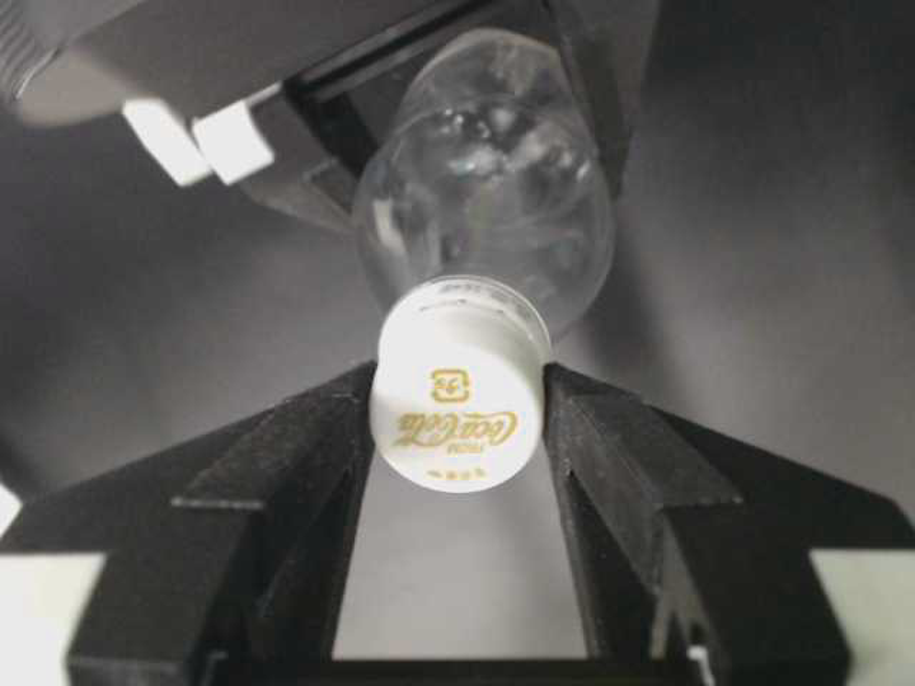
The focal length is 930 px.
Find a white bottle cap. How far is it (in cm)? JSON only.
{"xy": [455, 406], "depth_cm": 14.9}
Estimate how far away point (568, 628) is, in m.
0.42
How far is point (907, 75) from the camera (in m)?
0.29
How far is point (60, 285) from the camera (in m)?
0.36
